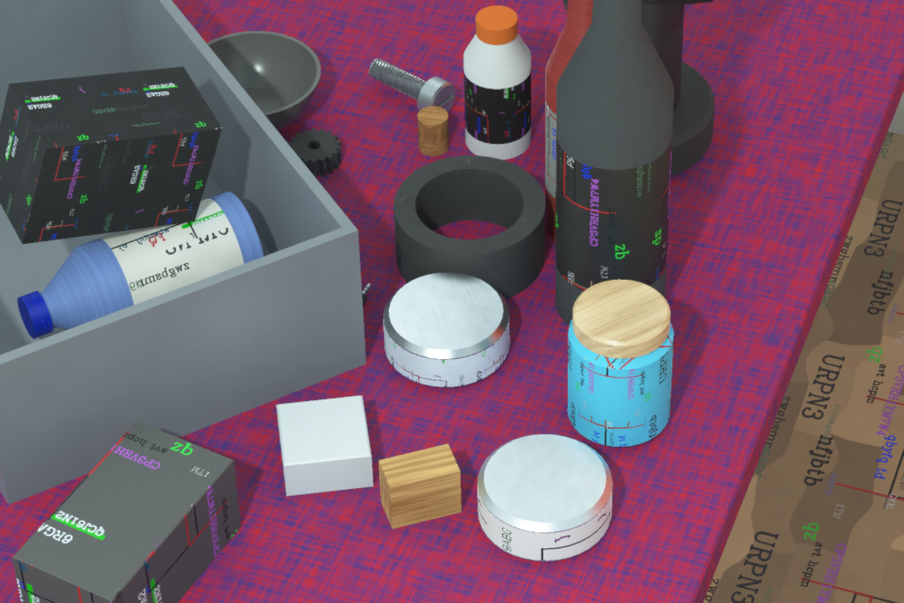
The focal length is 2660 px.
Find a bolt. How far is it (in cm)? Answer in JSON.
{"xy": [414, 86], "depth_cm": 199.3}
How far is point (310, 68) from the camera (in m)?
2.00
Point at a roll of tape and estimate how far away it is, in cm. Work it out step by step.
Position in the image: (472, 200)
Edges: (395, 227), (544, 227)
Size in the image = 544 − 395 = 149 px
Actual size ≈ 10.3 cm
Distance = focal length × actual size ÷ size in the image = 2660 × 10.3 ÷ 149 = 183.9 cm
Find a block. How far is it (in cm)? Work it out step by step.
Position in the image: (420, 486)
Edges: (381, 495), (459, 476)
Size in the image = √((459 − 381)² + (495 − 476)²) = 80 px
Actual size ≈ 5.1 cm
Distance = focal length × actual size ÷ size in the image = 2660 × 5.1 ÷ 80 = 169.6 cm
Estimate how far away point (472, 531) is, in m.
1.69
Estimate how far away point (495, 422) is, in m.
1.76
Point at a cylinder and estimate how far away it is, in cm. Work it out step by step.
Position in the image: (433, 131)
Edges: (432, 106), (434, 155)
Size in the image = √((434 − 432)² + (155 − 106)²) = 49 px
Actual size ≈ 3.6 cm
Distance = focal length × actual size ÷ size in the image = 2660 × 3.6 ÷ 49 = 195.4 cm
